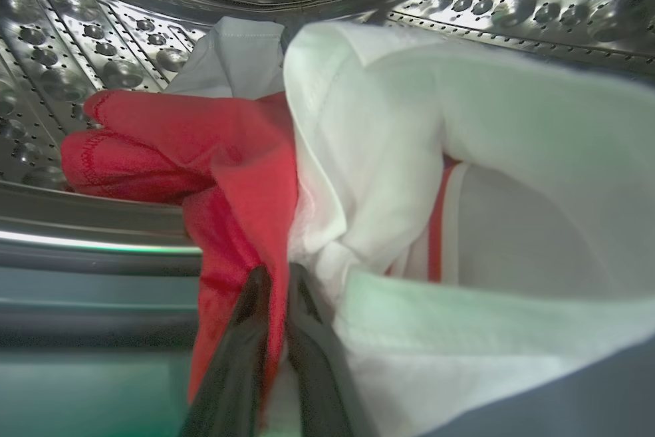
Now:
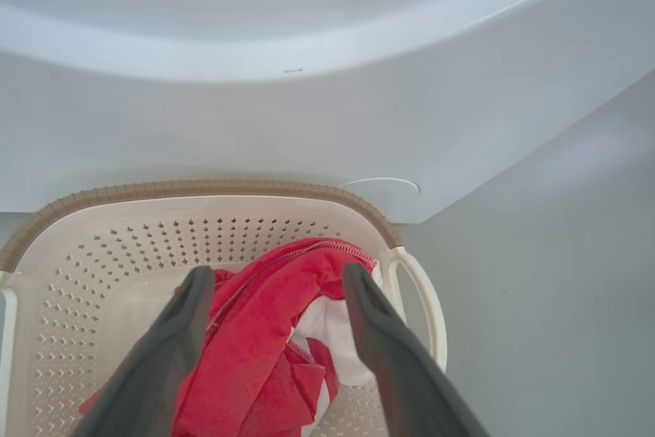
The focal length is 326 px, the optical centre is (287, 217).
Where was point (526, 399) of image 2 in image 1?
out of view
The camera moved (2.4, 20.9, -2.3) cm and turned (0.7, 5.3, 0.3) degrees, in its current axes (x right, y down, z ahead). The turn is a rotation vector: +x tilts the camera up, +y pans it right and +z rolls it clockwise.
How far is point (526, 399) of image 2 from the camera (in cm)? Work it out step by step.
Match in image 1: out of view, so can't triangulate
Depth by eye ≈ 40.7 cm
